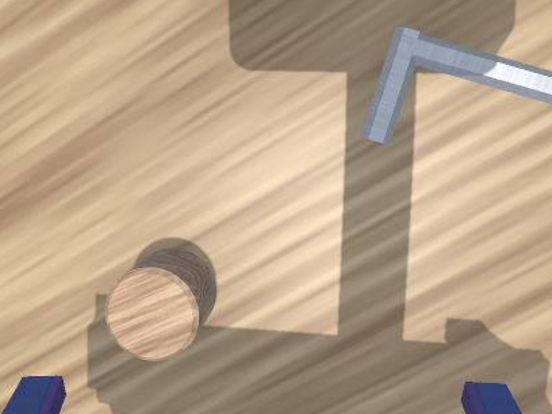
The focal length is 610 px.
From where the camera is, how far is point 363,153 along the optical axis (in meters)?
0.144

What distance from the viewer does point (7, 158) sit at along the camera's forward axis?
0.154 meters

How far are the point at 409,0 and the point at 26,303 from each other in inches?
4.83

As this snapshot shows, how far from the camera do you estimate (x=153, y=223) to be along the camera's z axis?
5.99 inches

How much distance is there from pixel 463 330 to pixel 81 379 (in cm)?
9.9

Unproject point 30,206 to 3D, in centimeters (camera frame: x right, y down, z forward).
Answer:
(-6.4, 0.0, 15.5)

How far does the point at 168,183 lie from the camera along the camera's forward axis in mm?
150

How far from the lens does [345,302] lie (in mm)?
150

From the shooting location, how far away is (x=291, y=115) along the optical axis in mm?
144

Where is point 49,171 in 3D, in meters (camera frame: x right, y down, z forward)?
(-0.058, -0.009, 0.153)

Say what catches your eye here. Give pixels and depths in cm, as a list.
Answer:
- hex key (467,68): 13.2 cm
- cylinder (161,305): 13.3 cm

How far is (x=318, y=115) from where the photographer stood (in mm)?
143

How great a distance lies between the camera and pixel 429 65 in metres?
0.135
